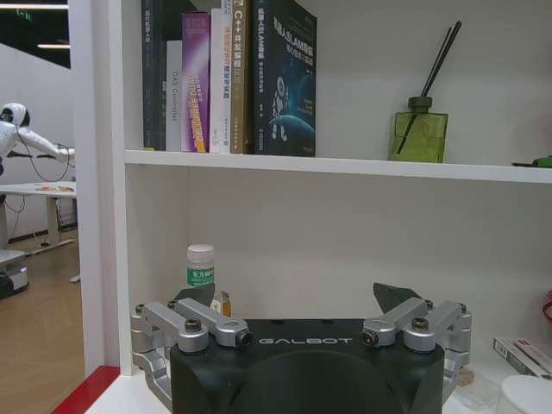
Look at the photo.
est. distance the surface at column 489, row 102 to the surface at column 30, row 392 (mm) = 1988
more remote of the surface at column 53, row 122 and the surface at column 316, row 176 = surface at column 53, row 122
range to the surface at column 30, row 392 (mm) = 1492
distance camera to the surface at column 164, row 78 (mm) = 501
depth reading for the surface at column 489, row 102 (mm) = 600
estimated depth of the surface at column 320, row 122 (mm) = 632
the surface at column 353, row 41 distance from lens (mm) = 605
